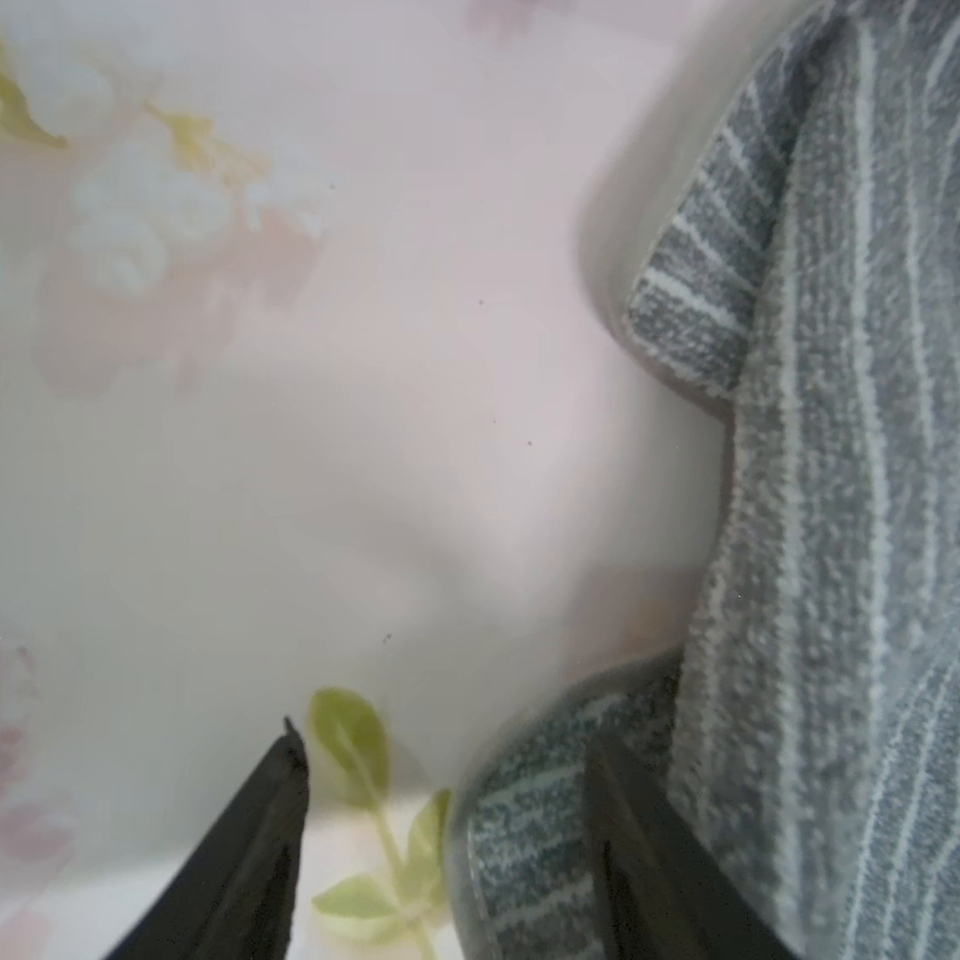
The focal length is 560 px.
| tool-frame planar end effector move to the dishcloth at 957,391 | 9.4 cm to the right; 5.0 cm up |
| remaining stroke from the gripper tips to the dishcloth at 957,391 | 3.4 cm |
